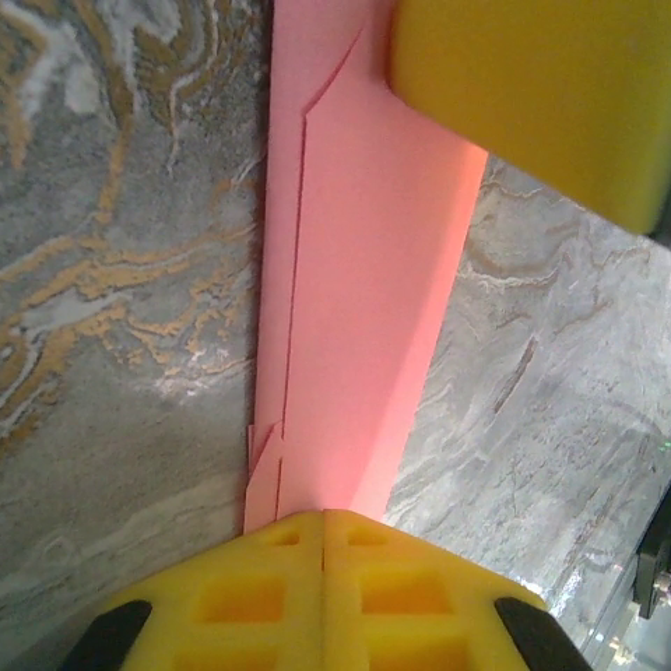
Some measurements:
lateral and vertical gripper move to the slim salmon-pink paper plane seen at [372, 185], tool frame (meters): right: 0.008, up: 0.057
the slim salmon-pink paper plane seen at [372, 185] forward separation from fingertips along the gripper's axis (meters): 0.011
